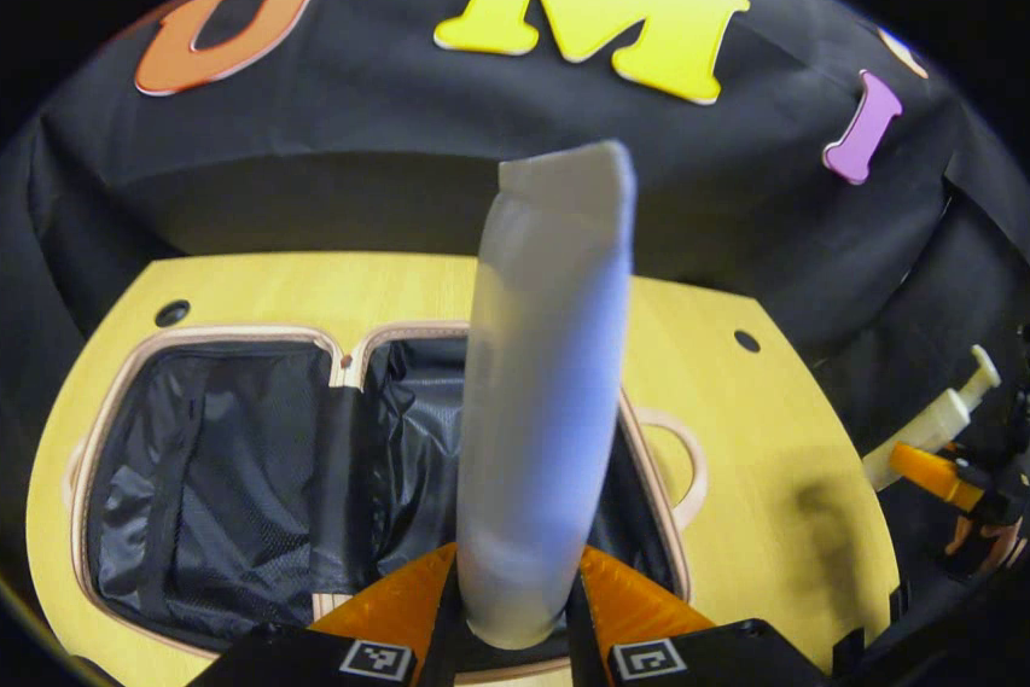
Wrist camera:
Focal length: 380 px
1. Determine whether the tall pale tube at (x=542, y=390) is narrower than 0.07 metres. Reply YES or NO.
YES
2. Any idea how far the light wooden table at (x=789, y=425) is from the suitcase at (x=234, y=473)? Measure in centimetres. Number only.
60.4
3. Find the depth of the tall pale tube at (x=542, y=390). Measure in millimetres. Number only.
73
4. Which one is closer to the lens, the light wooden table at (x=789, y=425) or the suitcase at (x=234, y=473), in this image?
suitcase
